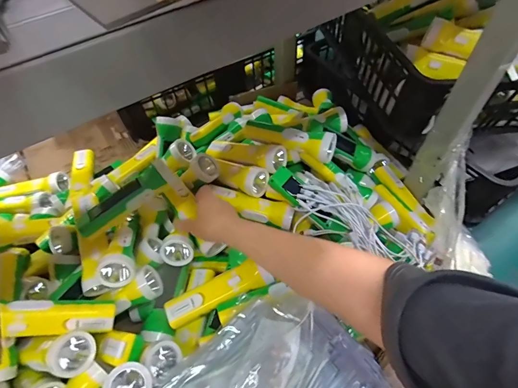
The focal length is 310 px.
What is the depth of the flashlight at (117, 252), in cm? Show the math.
Endpoints: (128, 217), (122, 286)
Real size ≈ 11.3 cm
Size in the image = √((128 − 122)² + (286 − 217)²) = 69 px
Distance from the camera = focal length × real size ÷ size in the image = 310 × 11.3 ÷ 69 = 50.8 cm
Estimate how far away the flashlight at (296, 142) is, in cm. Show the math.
Endpoints: (245, 124), (335, 150)
Real size ≈ 17.0 cm
Size in the image = √((335 − 245)² + (150 − 124)²) = 94 px
Distance from the camera = focal length × real size ÷ size in the image = 310 × 17.0 ÷ 94 = 56.1 cm
